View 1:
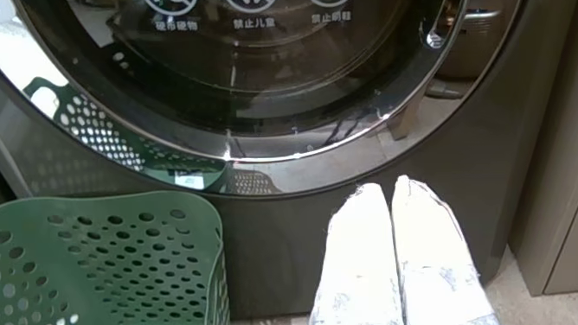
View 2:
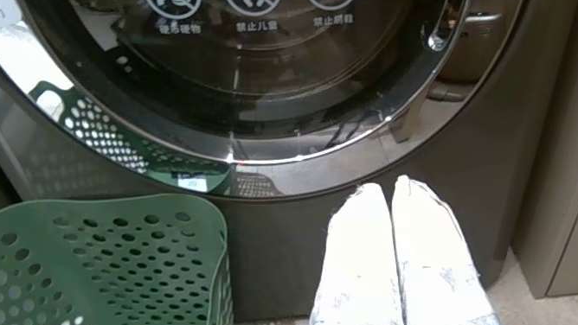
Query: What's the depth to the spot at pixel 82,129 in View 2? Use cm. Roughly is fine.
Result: 61 cm
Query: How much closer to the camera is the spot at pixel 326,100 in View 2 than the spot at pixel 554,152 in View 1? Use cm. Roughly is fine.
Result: 10 cm
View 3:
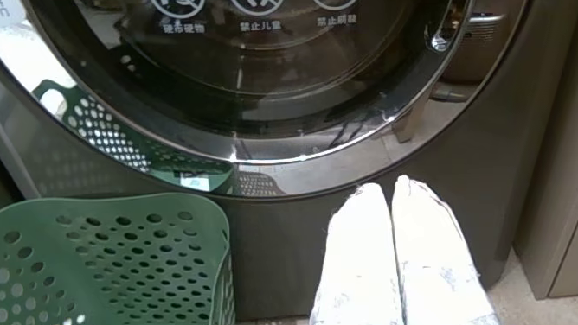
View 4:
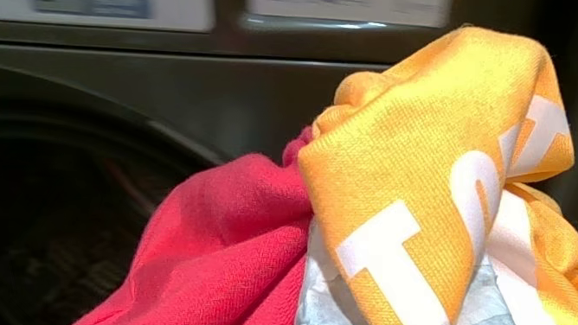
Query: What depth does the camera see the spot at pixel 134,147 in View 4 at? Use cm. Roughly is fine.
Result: 43 cm
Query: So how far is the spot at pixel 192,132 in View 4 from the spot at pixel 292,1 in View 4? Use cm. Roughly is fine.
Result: 10 cm
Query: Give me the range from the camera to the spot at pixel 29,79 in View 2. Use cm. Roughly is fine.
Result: 58 cm
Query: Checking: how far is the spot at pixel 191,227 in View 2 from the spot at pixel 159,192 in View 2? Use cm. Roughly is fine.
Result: 6 cm
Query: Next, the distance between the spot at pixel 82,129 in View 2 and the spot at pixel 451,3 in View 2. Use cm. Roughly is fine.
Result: 39 cm
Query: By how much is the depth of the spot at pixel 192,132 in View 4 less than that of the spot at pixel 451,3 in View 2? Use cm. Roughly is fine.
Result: 19 cm
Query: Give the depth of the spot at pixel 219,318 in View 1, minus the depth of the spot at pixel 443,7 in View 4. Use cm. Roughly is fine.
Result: 40 cm
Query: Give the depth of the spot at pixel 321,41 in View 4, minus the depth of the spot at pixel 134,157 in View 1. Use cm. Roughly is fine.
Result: -33 cm
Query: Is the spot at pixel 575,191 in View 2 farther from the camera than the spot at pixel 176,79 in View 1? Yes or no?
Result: yes
